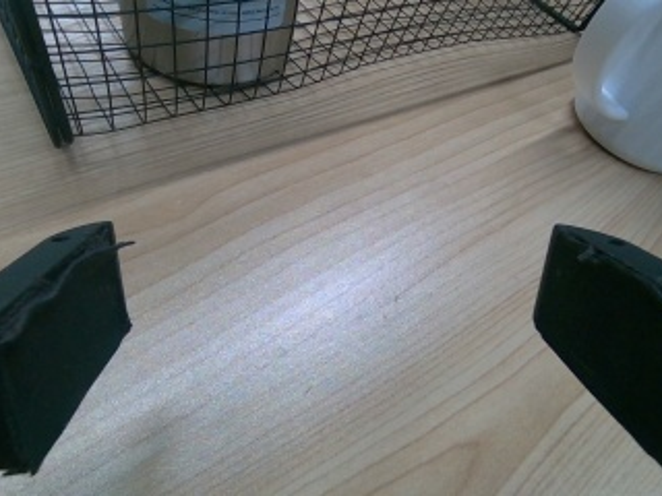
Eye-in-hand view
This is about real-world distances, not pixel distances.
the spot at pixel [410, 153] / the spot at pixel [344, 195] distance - 5 cm
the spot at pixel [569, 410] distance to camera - 16 cm
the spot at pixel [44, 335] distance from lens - 7 cm
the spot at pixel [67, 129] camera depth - 16 cm
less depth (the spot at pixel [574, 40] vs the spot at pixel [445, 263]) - The spot at pixel [445, 263]
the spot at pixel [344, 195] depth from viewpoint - 20 cm
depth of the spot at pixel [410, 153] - 22 cm
